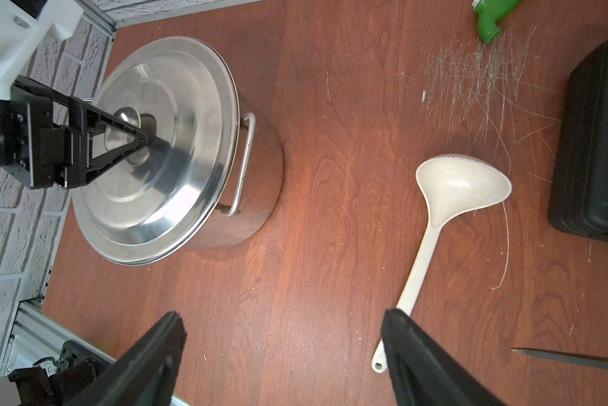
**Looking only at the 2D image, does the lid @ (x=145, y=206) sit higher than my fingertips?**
Yes.

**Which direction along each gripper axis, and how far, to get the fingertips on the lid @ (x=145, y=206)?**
Left 154 millimetres; down 45 millimetres; forward 163 millimetres.

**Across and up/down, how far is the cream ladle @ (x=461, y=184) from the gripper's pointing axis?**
Right 204 millimetres; down 33 millimetres.

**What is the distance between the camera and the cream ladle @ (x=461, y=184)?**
280 millimetres.

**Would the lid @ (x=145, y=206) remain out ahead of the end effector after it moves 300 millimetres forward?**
No.

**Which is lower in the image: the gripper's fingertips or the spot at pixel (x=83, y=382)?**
The spot at pixel (x=83, y=382).

